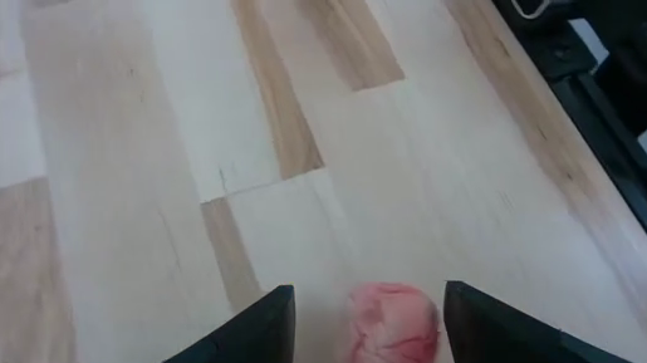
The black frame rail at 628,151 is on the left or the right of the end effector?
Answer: right
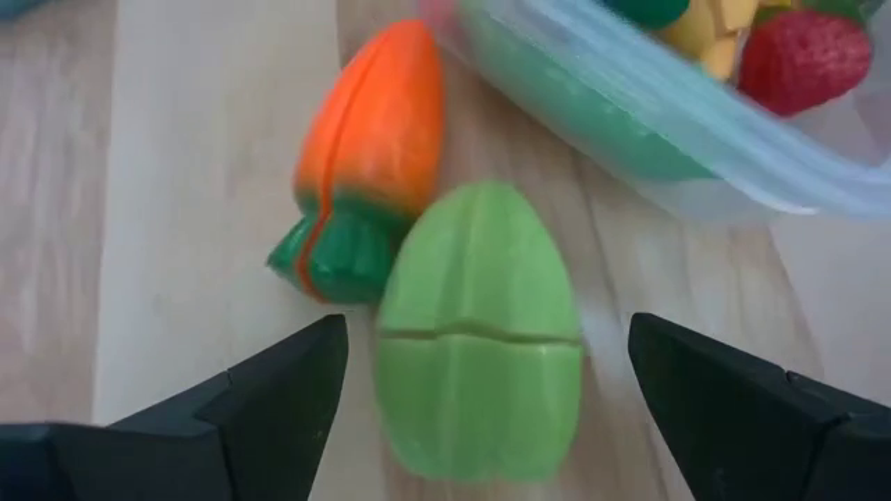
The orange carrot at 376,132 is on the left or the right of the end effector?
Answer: left
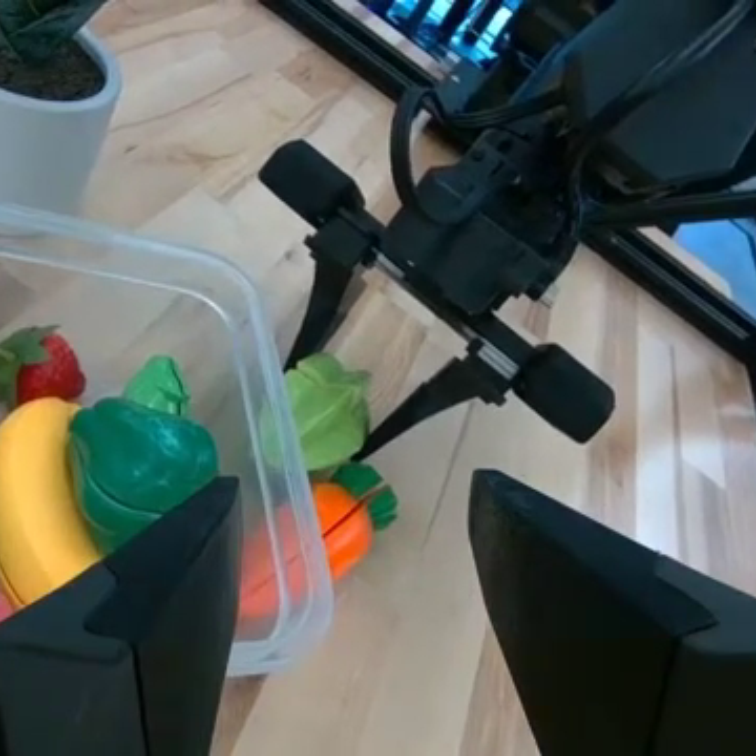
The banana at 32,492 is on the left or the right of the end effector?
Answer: left
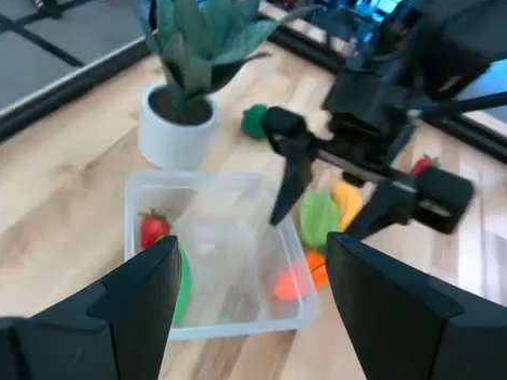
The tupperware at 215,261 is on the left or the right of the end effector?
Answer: left
